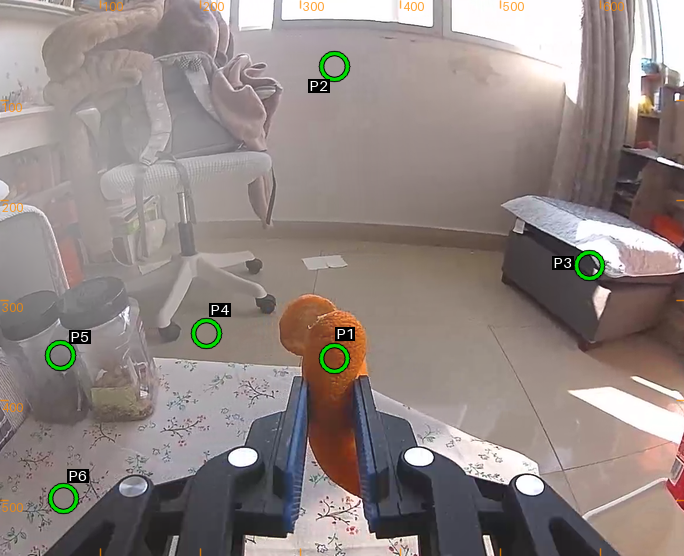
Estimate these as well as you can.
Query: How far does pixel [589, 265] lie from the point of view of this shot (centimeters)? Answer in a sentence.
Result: Pixel [589, 265] sits about 92.0 centimetres away.
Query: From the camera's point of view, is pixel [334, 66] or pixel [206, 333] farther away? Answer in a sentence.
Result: The farther one is pixel [334, 66].
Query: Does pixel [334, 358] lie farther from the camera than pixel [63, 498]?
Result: No
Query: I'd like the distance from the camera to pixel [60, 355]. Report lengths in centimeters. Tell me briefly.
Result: Depth: 32.3 centimetres.
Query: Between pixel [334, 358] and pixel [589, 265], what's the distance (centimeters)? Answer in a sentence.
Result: My estimate is 111.5 centimetres.
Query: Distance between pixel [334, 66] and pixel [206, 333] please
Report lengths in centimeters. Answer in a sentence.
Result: I get 126.6 centimetres.
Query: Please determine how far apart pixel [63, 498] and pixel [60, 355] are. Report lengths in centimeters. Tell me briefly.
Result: Approximately 17.0 centimetres.
